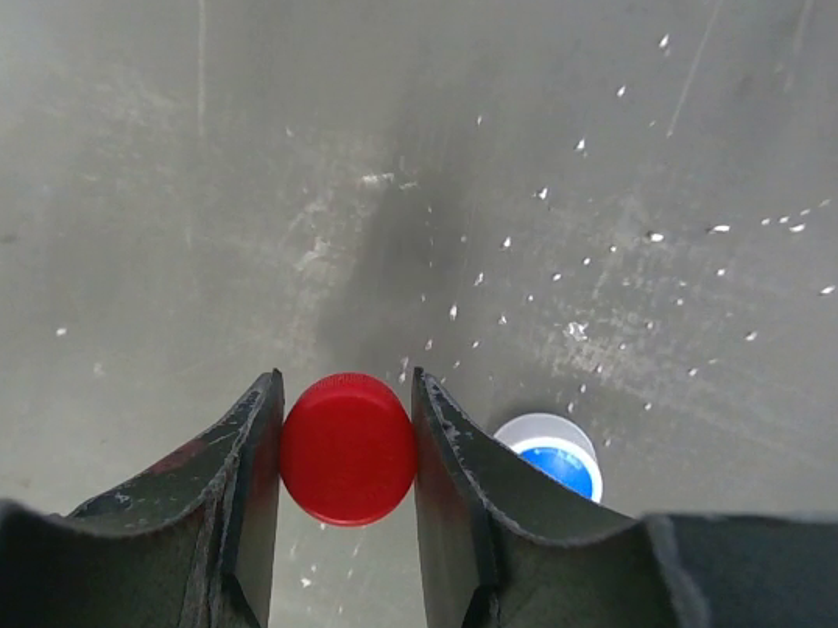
Estimate how far from the lens the red cap is. Answer in a sentence.
=> I'd estimate 5.1 inches.
Give me the width of the red cap, please. Tell me briefly.
=> 1.2 inches wide.
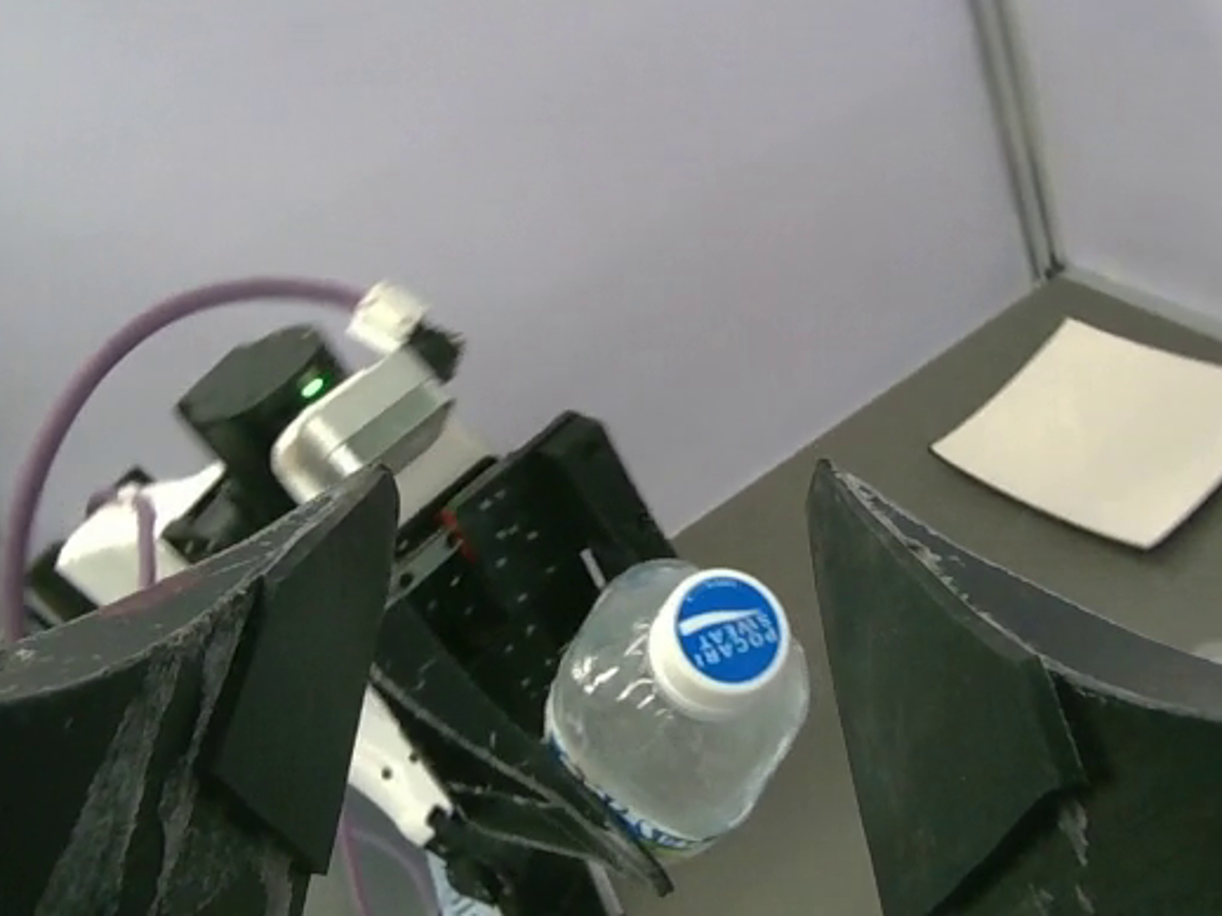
Estimate how far from the lens the bottle @ [681, 691] is. Answer in a sentence.
=> I'd estimate 8.4 inches.
Give me the width of the bottle @ [681, 691], please. Tell me briefly.
=> 2.5 inches wide.
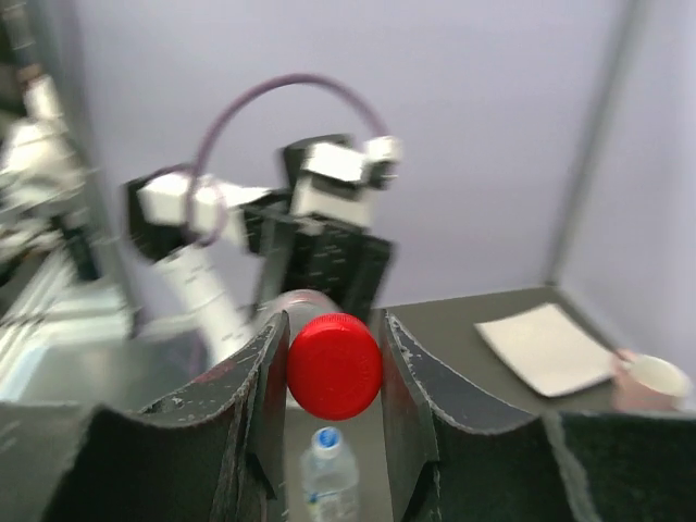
Estimate how far from the lens the bottle @ [327, 464] is. Answer in a sentence.
=> I'd estimate 19.2 inches.
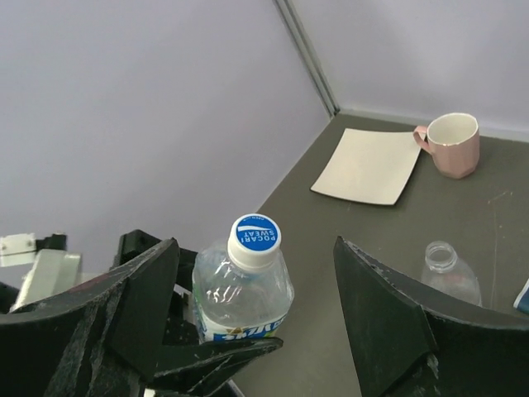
Estimate how far from the lens the bottle @ [243, 291] is. Answer in a sentence.
=> I'd estimate 8.2 inches.
